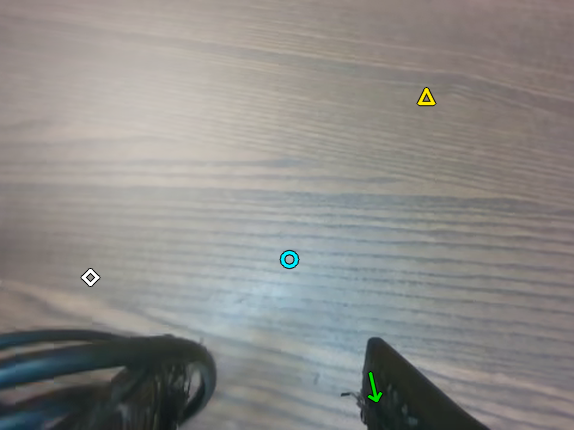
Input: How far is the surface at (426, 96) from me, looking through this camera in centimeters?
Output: 30.2 centimetres
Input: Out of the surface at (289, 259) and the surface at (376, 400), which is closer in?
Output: the surface at (376, 400)
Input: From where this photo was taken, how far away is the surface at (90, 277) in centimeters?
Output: 24.6 centimetres
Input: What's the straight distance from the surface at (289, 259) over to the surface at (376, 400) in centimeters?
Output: 17.2 centimetres
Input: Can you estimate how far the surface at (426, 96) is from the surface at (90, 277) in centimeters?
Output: 27.5 centimetres
